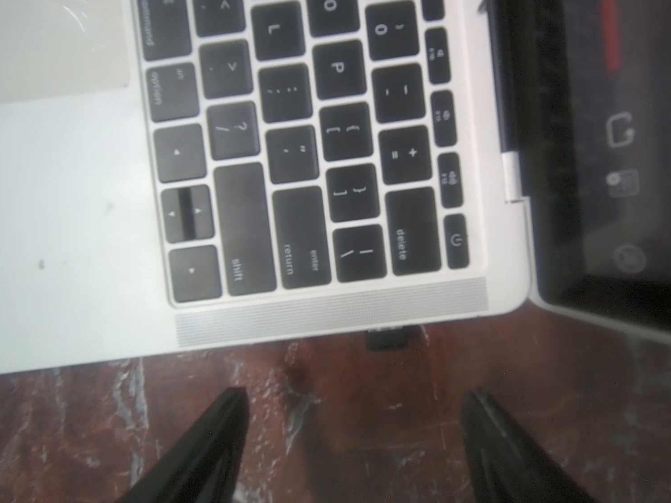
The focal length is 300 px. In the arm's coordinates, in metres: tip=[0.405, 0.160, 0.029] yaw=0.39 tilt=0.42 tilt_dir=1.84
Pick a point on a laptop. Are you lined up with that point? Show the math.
Laptop: at (239, 154)
Spot straight below the gripper: (352, 374)
Offset right in the image ≈ -0.038 m
Offset up in the image ≈ 0.073 m
Image right, in the arm's axes = (cos(yaw), sin(yaw)) = (cos(0.39), sin(0.39)) = (0.925, 0.380)
Image up, in the arm's axes = (-sin(yaw), cos(yaw)) = (-0.380, 0.925)
Move = offset right × image right + offset up × image up = -0.038 × (0.925, 0.380) + 0.073 × (-0.380, 0.925) = (-0.063, 0.053) m
Goal = tip + move = (0.405, 0.160) + (-0.063, 0.053) = (0.342, 0.213) m
Distance to move = √((-0.063)² + 0.053²) = 0.082 m
Lined up (within 0.02 m)? 0.082 ≥ 0.02, so no
